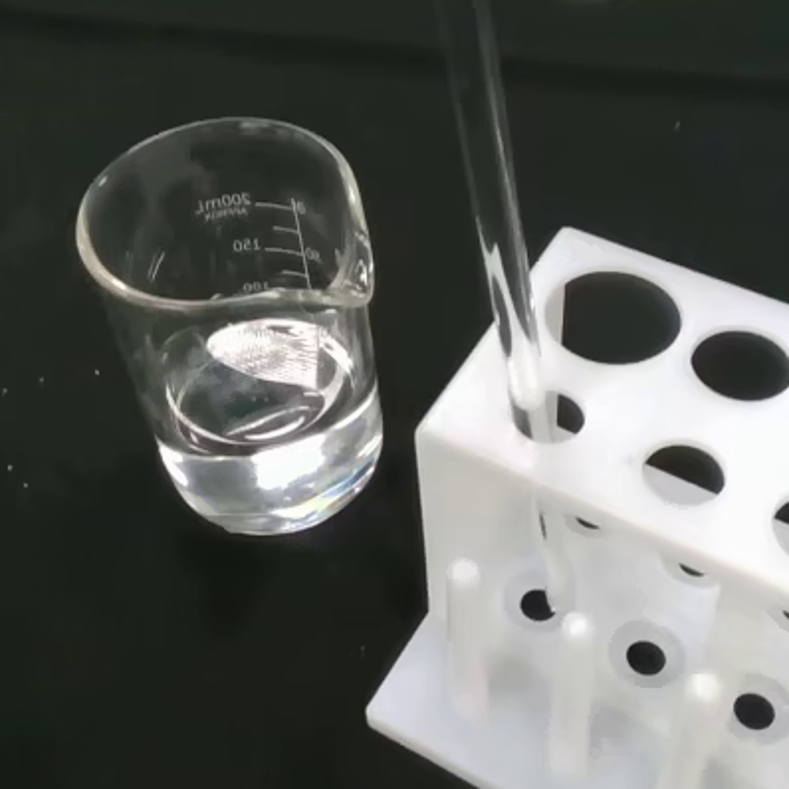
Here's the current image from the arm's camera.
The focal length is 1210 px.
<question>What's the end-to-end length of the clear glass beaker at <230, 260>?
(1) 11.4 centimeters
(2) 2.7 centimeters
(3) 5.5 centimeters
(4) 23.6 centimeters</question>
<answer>1</answer>
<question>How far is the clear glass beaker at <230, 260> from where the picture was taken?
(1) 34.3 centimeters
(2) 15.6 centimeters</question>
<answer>1</answer>
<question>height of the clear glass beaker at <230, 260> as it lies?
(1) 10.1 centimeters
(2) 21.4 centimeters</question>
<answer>1</answer>
